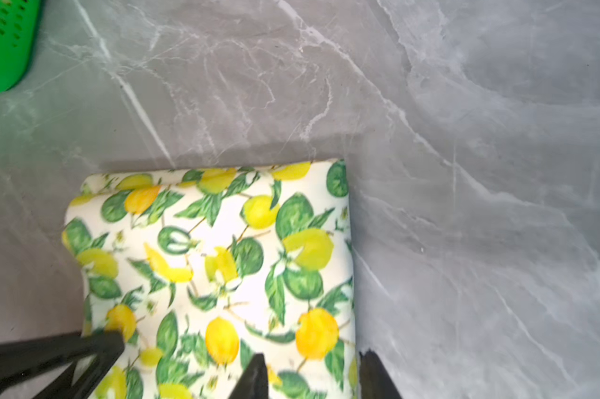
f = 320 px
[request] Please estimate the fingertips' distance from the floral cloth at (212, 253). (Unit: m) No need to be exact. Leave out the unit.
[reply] 0.10
